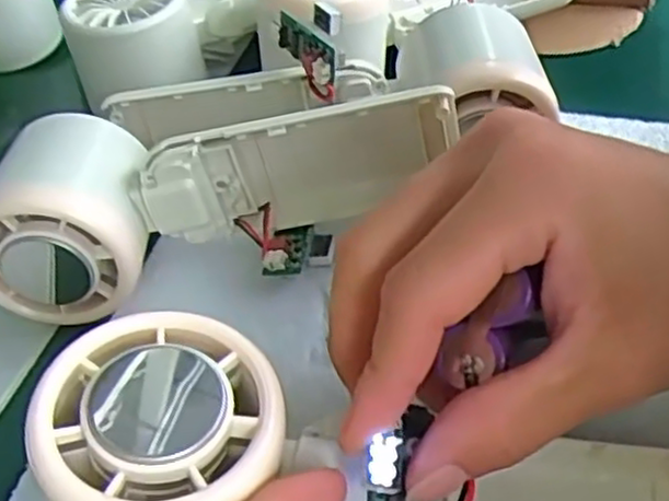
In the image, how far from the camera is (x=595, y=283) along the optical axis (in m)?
0.172

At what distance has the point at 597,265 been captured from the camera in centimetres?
17.0

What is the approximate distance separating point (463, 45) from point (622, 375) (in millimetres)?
183

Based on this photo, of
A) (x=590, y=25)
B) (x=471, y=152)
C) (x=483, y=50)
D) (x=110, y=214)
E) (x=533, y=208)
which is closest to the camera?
(x=533, y=208)

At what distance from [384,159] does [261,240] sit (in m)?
0.052

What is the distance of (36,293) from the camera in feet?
0.880

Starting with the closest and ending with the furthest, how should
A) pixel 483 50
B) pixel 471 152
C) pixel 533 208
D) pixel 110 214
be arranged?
pixel 533 208 < pixel 471 152 < pixel 110 214 < pixel 483 50

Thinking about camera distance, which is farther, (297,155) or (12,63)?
(12,63)

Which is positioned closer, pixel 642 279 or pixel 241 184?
pixel 642 279

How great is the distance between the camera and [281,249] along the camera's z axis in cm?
27.3

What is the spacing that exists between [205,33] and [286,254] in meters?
0.142

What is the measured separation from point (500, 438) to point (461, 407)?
0.011 metres

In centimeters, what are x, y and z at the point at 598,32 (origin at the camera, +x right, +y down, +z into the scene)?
(13.5, -11.2, 40.3)

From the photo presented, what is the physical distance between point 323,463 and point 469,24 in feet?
0.633

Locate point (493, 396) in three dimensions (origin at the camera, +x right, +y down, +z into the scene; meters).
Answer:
(0.036, 0.033, 0.179)

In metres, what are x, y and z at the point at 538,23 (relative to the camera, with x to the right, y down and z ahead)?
(0.102, -0.114, 0.396)

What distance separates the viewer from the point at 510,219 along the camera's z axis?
0.544 ft

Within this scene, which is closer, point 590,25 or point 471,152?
point 471,152

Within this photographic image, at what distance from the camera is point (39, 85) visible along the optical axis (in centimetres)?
43.3

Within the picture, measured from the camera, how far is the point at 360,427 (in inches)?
7.08

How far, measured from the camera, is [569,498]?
207 mm

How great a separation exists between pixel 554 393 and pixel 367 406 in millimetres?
42

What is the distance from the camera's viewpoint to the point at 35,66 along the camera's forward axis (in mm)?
425
